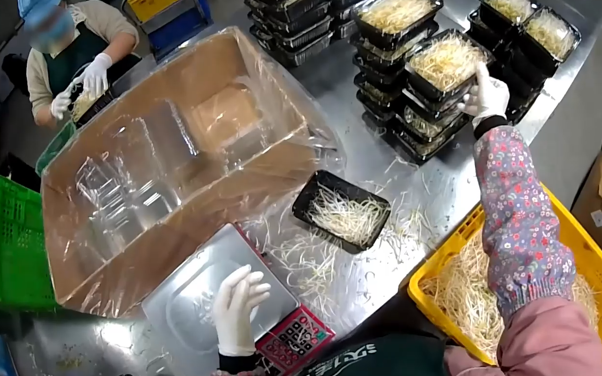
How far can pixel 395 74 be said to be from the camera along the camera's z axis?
1.899 ft

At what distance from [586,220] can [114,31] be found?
2543 mm

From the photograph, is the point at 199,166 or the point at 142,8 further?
the point at 142,8

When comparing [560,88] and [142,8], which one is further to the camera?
[142,8]

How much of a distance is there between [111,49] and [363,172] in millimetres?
988

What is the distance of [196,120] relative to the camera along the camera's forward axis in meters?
0.83

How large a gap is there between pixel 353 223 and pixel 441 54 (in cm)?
39.4

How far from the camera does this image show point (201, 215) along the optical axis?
1.883 ft

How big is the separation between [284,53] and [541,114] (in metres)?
0.82

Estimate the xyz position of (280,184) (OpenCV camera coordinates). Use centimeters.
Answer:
(-4.5, -0.8, 66.6)

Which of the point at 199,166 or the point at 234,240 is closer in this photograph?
the point at 234,240

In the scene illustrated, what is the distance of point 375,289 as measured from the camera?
599 millimetres

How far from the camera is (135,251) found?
534 mm

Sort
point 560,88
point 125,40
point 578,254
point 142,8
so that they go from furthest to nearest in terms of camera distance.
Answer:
point 142,8 > point 125,40 > point 560,88 > point 578,254

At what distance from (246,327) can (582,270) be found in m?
0.83

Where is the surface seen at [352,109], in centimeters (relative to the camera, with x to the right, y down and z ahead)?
(13.6, -21.0, 77.4)

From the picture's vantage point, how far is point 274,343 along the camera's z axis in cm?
52.9

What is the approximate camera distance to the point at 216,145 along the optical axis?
31.03 inches

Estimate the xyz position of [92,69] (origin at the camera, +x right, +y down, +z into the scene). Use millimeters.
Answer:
(-690, -352, 737)

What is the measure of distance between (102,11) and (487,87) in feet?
4.16

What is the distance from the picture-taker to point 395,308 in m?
0.77

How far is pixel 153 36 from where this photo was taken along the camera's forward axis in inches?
81.21

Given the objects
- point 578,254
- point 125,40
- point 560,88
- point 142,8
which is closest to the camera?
point 578,254
